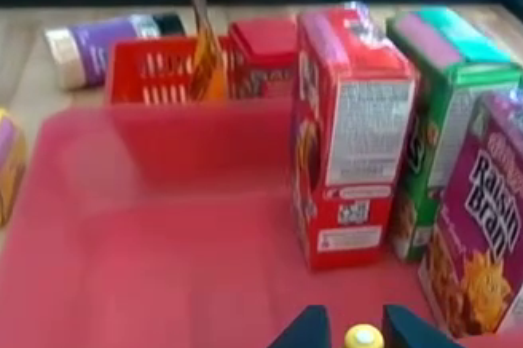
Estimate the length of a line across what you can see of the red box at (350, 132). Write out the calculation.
True span: about 13.7 cm
Endpoints: (340, 266), (361, 8)
Apparent span = sqrt((361 - 340)^2 + (266 - 8)^2) = 259 px
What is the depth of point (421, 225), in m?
0.289
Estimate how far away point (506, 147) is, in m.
0.200
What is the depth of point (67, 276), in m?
0.283
